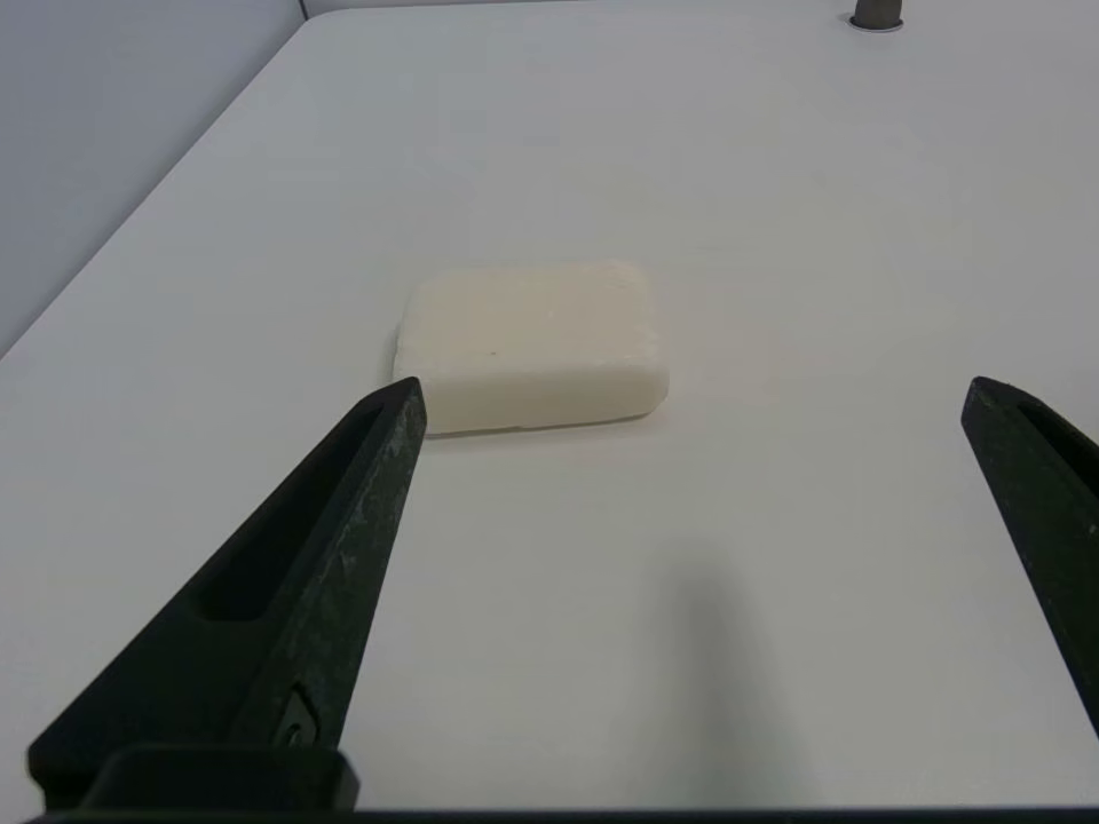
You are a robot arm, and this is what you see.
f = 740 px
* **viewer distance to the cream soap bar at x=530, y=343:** 23 cm
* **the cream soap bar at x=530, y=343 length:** 8 cm
